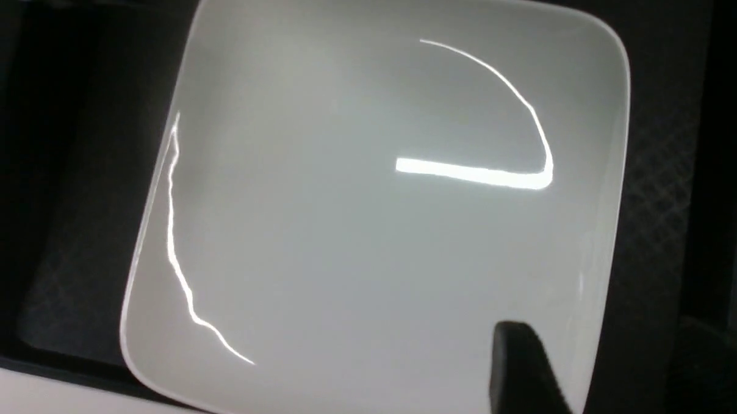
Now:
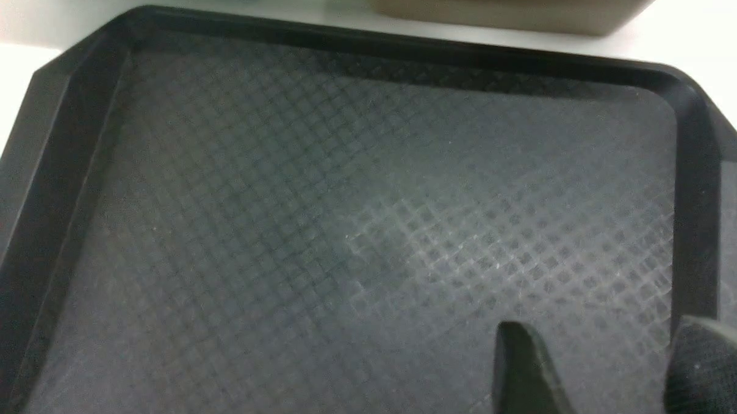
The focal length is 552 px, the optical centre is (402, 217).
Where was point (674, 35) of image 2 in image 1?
out of view
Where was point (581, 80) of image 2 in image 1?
out of view
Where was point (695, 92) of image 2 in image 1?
out of view
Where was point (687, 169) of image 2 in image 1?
[720, 46]
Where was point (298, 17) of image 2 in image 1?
out of view
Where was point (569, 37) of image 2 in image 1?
out of view
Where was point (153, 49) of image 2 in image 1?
out of view
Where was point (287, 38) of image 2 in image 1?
out of view
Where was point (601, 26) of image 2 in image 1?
out of view
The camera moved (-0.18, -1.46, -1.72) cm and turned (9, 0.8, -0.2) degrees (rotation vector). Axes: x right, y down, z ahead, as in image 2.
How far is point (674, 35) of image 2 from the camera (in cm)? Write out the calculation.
Same point in image 1: out of view, so can't triangulate
Depth by eye ≈ 36.5 cm
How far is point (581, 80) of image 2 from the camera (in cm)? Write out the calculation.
Same point in image 1: out of view, so can't triangulate
Depth by eye ≈ 35.3 cm
